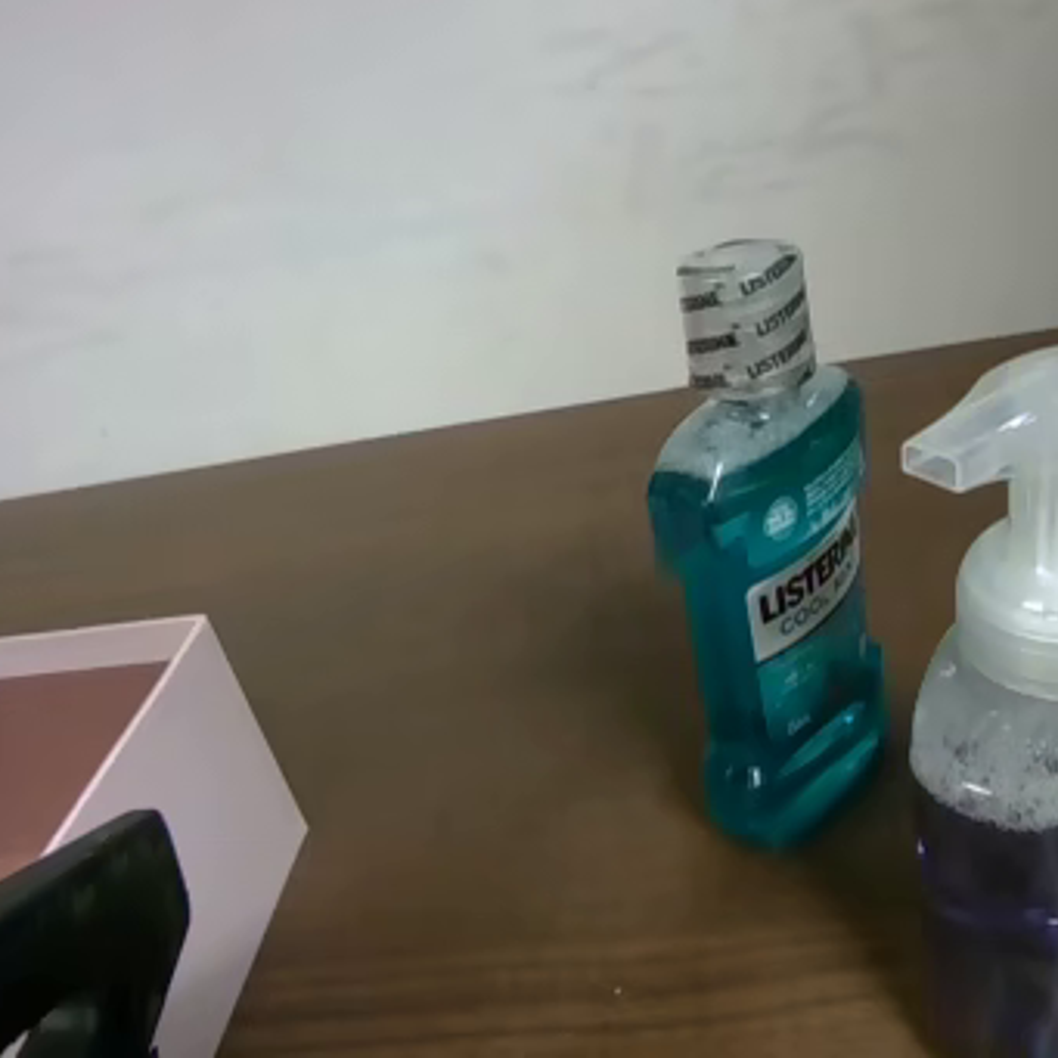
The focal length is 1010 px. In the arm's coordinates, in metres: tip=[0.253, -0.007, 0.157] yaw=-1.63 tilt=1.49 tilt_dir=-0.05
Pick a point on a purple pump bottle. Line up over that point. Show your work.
Purple pump bottle: pixel (1047, 780)
Where the gripper would land: below the image
Error right in the image ~ 0.062 m
Error up in the image ~ 0.073 m
Image right, in the arm's axes = (cos(yaw), sin(yaw)) = (cos(-1.63), sin(-1.63)) = (-0.059, -0.998)
Image up, in the arm's axes = (-sin(yaw), cos(yaw)) = (0.998, -0.059)
Move = error right * image right + error up * image up = 0.062 * (-0.059, -0.998) + 0.073 * (0.998, -0.059) = (0.069, -0.066) m
Goal = tip + move = (0.253, -0.007) + (0.069, -0.066) = (0.322, -0.073) m
Length of the move = sqrt(0.069**2 + (-0.066)**2) = 0.095 m
Lined up before moving (within 0.02 m)? 0.095 >= 0.02, so no
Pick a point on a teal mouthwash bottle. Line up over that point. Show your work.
Teal mouthwash bottle: pixel (767, 566)
Where the gripper would land: below the image
Error right in the image ~ 0.016 m
Error up in the image ~ 0.153 m
Image right, in the arm's axes = (cos(yaw), sin(yaw)) = (cos(-1.63), sin(-1.63)) = (-0.059, -0.998)
Image up, in the arm's axes = (-sin(yaw), cos(yaw)) = (0.998, -0.059)
Move = error right * image right + error up * image up = 0.016 * (-0.059, -0.998) + 0.153 * (0.998, -0.059) = (0.152, -0.025) m
Goal = tip + move = (0.253, -0.007) + (0.152, -0.025) = (0.405, -0.032) m
Length of the move = sqrt(0.152**2 + (-0.025)**2) = 0.154 m
Lined up before moving (within 0.02 m)? 0.154 >= 0.02, so no
